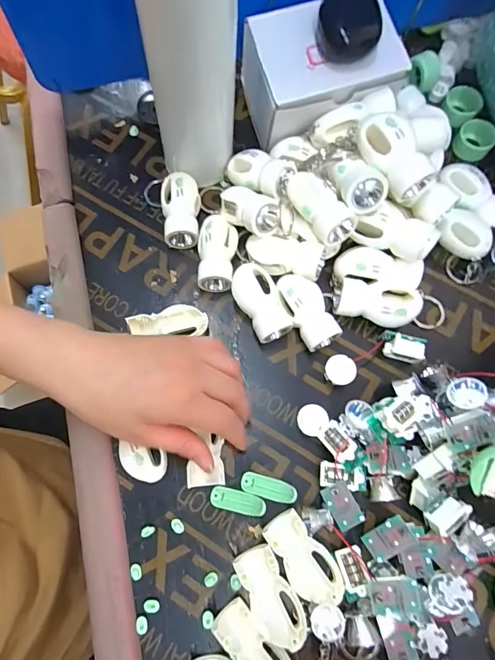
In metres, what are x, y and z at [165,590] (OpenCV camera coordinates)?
(-0.062, 0.195, 0.262)

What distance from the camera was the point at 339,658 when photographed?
25.5 cm

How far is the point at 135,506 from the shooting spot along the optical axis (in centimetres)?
28.3

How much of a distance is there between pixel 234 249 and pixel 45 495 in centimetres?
27.8

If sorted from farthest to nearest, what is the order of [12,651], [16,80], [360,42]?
[16,80] → [360,42] → [12,651]

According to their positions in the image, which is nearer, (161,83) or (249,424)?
(249,424)

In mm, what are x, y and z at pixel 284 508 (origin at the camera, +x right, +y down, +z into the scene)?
(27, 139, 285)

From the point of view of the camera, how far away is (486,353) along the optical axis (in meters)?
0.341

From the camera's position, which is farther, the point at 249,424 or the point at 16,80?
the point at 16,80

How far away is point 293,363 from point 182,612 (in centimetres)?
20.9

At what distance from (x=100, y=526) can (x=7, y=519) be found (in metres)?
0.084

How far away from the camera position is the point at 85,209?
0.363 m

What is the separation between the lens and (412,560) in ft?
0.876

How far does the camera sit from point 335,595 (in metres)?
0.259

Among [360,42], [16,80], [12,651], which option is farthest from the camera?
[16,80]

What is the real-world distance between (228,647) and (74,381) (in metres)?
0.206

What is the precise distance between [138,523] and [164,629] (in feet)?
0.248

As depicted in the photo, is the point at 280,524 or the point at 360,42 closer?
the point at 280,524

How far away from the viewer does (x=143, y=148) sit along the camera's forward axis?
0.389 metres

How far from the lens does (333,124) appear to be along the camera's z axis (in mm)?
347

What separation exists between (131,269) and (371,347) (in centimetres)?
22.4

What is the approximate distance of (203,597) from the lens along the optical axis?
0.863 ft

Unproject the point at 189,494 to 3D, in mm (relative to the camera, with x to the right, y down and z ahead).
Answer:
(-47, 131, 287)
